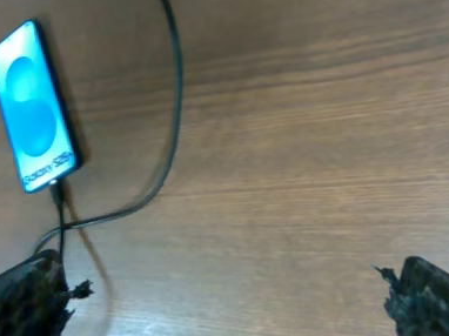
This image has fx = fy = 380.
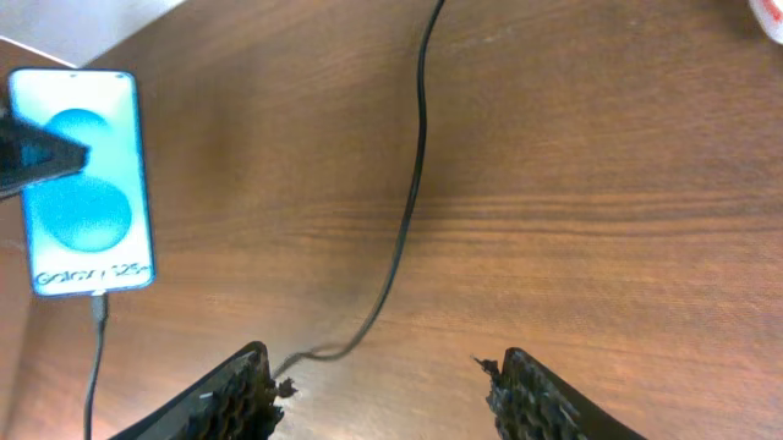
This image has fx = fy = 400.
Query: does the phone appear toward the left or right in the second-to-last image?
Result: left
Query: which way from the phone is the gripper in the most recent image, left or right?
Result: right
